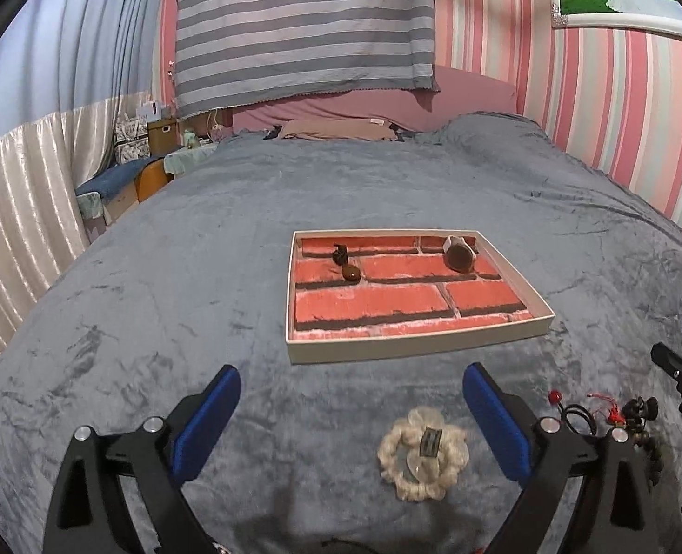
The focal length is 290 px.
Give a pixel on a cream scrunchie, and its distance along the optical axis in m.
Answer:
(451,460), 0.168 m

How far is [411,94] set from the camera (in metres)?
1.56

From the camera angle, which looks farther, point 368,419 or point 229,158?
point 229,158

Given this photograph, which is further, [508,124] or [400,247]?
[508,124]

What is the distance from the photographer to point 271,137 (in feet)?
4.75

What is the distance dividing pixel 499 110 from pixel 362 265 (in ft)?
6.33

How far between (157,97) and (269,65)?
99.2 cm

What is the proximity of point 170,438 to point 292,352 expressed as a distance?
0.21 metres

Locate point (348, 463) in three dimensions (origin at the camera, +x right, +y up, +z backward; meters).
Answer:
(0.005, -0.151, -0.197)

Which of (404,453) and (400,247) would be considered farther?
(400,247)

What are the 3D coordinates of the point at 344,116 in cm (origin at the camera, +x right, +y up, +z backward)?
(1.2, 103.2, -163.9)

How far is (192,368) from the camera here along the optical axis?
0.879 ft

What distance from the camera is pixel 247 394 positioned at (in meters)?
0.25

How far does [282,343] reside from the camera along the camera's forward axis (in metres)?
0.30

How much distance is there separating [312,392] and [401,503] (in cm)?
13.2

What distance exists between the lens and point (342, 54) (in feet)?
4.57

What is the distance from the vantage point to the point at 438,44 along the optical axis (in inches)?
56.04

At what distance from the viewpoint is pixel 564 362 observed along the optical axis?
0.889ft
